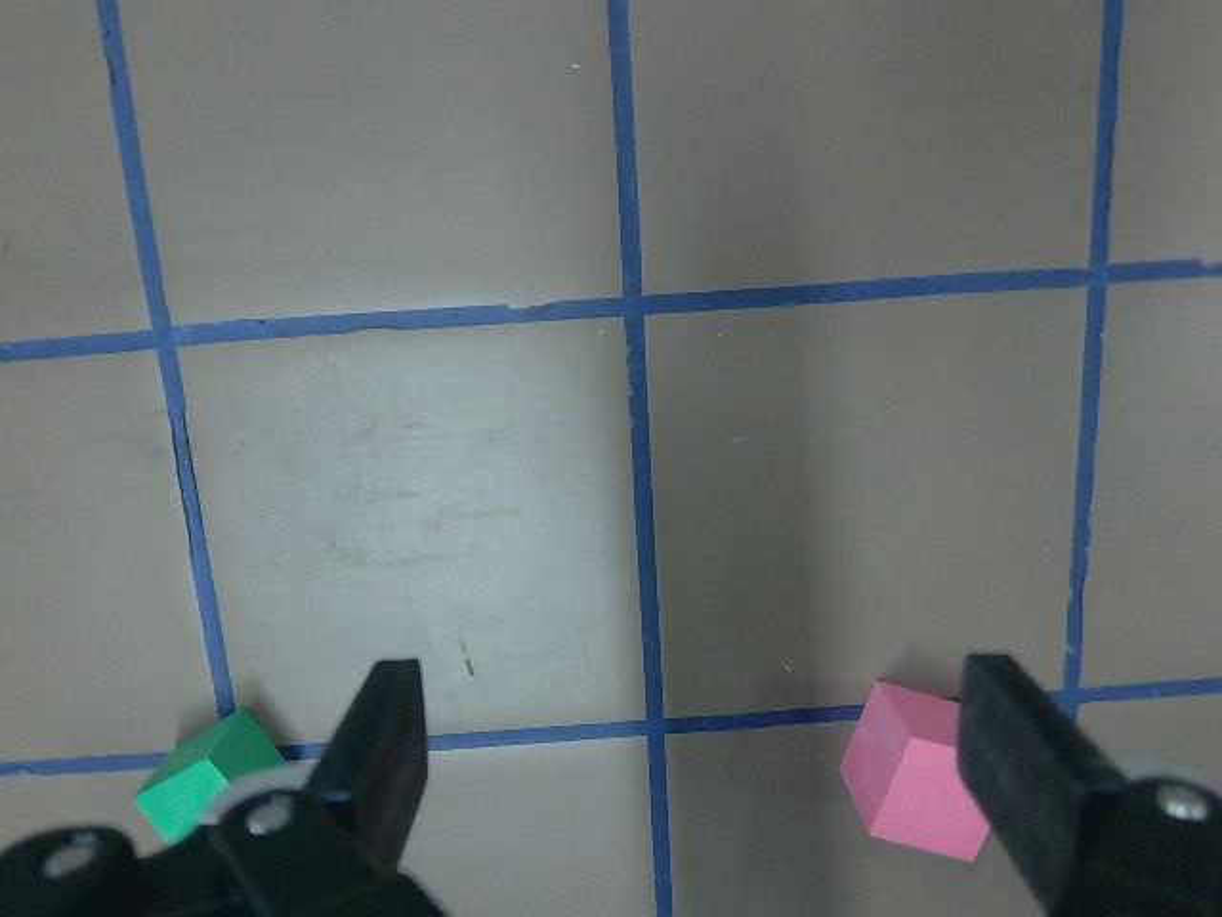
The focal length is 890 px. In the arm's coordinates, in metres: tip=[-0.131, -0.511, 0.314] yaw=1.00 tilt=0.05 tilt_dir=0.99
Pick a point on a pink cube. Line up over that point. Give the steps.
Pink cube: at (917, 767)
Spot straight below the gripper: (633, 406)
Error right in the picture ≈ 0.139 m
Error up in the picture ≈ -0.181 m
Picture right, in the arm's axes = (cos(yaw), sin(yaw)) = (cos(1.00), sin(1.00)) = (0.540, 0.841)
Picture up, in the arm's axes = (-sin(yaw), cos(yaw)) = (-0.841, 0.540)
Move = error right × picture right + error up × picture up = 0.139 × (0.540, 0.841) + (-0.181) × (-0.841, 0.540) = (0.227, 0.019) m
Target = tip + move = (-0.131, -0.511) + (0.227, 0.019) = (0.096, -0.492) m
Distance to move = √(0.227² + 0.019²) = 0.228 m
Lined up to begin with (within 0.02 m)? 0.228 ≥ 0.02, so no
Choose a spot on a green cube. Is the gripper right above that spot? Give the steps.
Green cube: at (207, 774)
Spot straight below the gripper: (633, 406)
Error right in the picture ≈ -0.223 m
Error up in the picture ≈ -0.178 m
Picture right, in the arm's axes = (cos(yaw), sin(yaw)) = (cos(1.00), sin(1.00)) = (0.540, 0.841)
Picture up, in the arm's axes = (-sin(yaw), cos(yaw)) = (-0.841, 0.540)
Move = error right × picture right + error up × picture up = -0.223 × (0.540, 0.841) + (-0.178) × (-0.841, 0.540) = (0.029, -0.284) m
Target = tip + move = (-0.131, -0.511) + (0.029, -0.284) = (-0.102, -0.795) m
Distance to move = √(0.029² + (-0.284)²) = 0.285 m
Lined up (within 0.02 m)? 0.285 ≥ 0.02, so no
